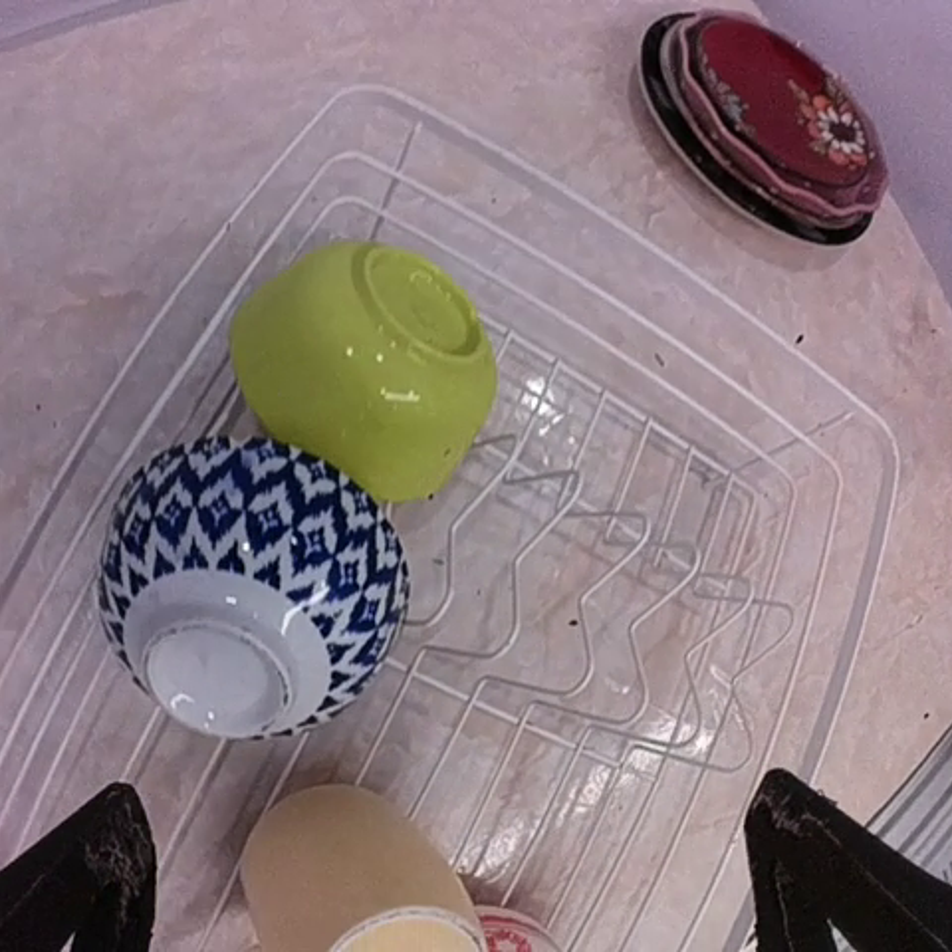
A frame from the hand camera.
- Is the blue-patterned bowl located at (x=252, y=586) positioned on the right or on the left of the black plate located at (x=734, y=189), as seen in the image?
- Left
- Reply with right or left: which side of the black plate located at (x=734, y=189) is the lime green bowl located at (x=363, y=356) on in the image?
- Left
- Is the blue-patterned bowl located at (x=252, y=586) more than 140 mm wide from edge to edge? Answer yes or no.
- No
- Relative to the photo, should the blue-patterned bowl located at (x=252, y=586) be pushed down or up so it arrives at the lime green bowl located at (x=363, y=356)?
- Up
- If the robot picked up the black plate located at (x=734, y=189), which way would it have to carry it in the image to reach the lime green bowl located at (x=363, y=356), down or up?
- Down
